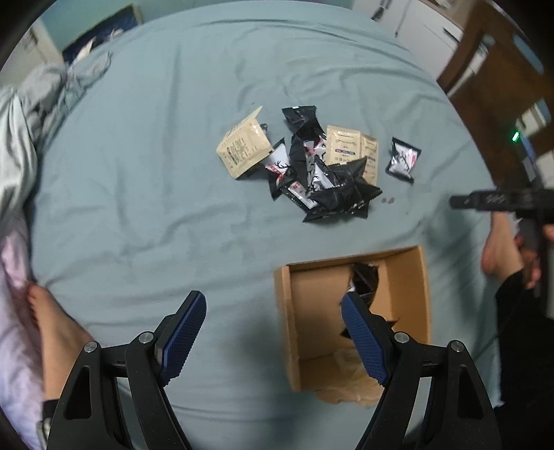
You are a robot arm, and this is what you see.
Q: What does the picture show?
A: A top-down view shows black and tan packets on a pale blue-grey table, near an open box with more packets inside, with black gripper jaws in the foreground and people around the edges.
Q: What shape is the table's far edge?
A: The table's far edge is curved.
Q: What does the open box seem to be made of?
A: It seems to be made of cardboard.
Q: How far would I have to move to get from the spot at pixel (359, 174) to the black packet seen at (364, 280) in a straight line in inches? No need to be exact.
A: 5 inches
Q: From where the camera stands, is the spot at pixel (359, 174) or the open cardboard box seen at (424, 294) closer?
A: the open cardboard box seen at (424, 294)
